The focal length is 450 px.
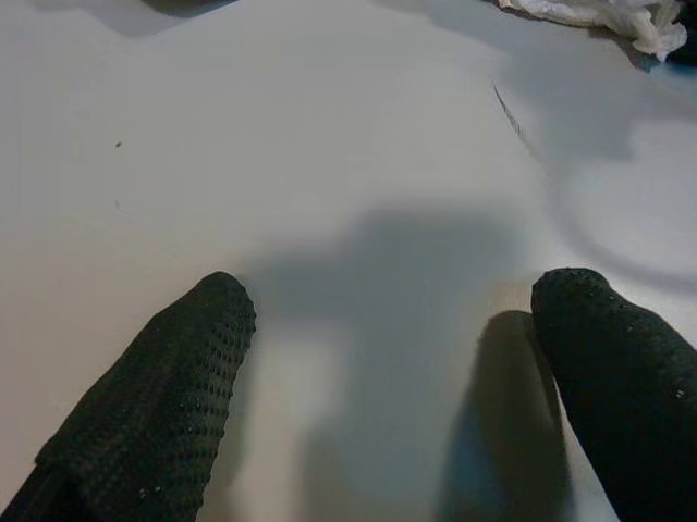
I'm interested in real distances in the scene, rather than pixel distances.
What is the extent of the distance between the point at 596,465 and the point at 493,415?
23 mm

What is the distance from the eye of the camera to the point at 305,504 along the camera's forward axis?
3.35 inches

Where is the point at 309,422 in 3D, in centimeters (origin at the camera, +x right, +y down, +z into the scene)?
(-0.9, 3.4, 9.2)

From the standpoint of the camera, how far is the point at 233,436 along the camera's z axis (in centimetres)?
9.1

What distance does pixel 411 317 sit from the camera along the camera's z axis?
4.12 inches

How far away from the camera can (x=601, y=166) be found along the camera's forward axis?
13.0 cm

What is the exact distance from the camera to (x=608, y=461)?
69 millimetres

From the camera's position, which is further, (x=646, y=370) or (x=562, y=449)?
(x=562, y=449)

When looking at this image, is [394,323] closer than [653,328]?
No

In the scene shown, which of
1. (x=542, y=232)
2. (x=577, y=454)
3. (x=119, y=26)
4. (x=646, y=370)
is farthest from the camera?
(x=119, y=26)

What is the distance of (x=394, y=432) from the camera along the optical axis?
91 millimetres

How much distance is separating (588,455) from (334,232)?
0.074m

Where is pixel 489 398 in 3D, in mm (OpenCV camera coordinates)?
(29, 29, 94)

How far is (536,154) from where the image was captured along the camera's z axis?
13.2 centimetres

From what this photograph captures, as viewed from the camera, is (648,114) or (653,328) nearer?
(653,328)

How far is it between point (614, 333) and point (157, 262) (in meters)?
0.101

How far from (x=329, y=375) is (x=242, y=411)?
0.020 meters

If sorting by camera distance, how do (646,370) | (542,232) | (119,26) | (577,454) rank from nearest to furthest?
(646,370), (577,454), (542,232), (119,26)

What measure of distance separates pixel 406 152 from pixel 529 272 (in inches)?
1.96

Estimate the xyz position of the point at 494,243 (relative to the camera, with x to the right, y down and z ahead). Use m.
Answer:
(0.038, -0.005, 0.116)

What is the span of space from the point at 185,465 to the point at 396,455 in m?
0.042

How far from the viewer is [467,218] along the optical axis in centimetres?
12.0

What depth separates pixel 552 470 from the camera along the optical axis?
0.086 meters
